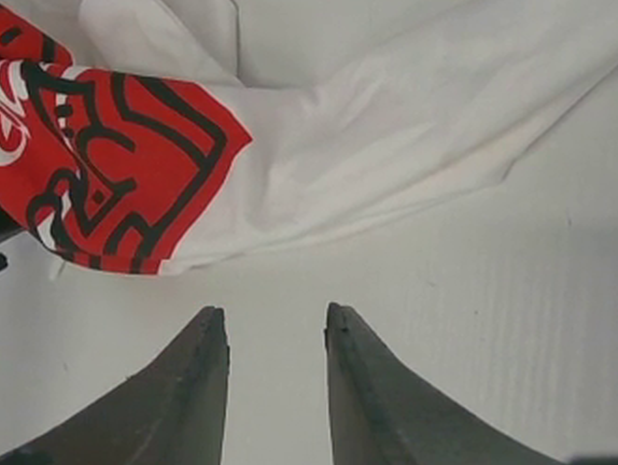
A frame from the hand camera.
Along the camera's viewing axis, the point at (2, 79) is 38 cm out.
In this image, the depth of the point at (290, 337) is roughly 37 cm.
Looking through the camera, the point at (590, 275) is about 25 cm away.
